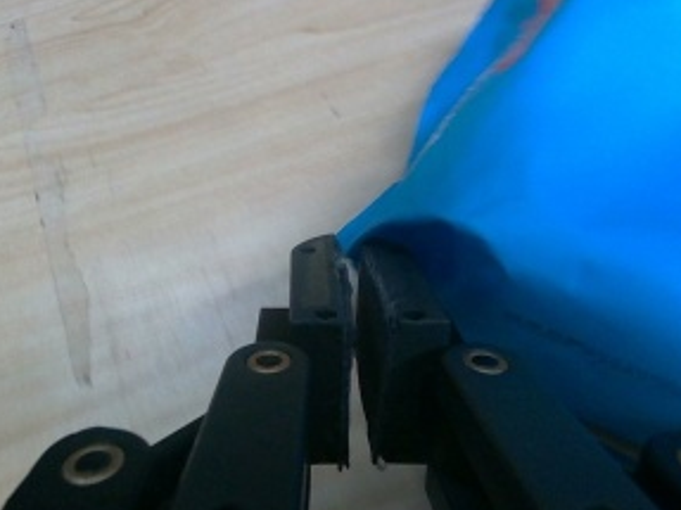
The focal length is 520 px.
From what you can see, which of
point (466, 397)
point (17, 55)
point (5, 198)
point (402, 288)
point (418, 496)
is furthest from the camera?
point (17, 55)

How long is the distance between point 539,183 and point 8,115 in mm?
176

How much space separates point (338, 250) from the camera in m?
0.107

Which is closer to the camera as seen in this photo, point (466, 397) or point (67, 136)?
point (466, 397)

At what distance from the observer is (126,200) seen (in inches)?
6.13

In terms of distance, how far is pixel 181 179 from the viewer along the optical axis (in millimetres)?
158

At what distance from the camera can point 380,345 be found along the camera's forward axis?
0.082 m

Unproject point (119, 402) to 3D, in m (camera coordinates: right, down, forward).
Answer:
(-0.057, 0.038, 0.128)

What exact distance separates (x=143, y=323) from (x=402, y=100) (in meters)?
0.105

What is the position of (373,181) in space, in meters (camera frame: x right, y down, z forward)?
(0.009, -0.022, 0.155)

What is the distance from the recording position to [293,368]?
7.1 centimetres

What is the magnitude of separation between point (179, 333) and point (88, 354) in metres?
0.025

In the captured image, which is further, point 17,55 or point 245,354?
point 17,55

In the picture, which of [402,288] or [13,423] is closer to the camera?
[402,288]

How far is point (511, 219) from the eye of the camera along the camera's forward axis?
0.310 ft

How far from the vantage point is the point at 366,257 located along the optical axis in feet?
0.326

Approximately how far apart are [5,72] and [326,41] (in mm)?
120

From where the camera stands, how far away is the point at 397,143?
161 millimetres

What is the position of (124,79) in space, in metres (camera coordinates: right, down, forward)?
(-0.077, -0.063, 0.178)

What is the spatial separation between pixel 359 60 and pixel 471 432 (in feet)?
0.471

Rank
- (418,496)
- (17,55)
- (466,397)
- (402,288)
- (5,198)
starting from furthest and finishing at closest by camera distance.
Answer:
(17,55) > (5,198) > (418,496) > (402,288) > (466,397)

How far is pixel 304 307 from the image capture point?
83 mm

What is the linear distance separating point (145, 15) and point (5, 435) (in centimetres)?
15.5
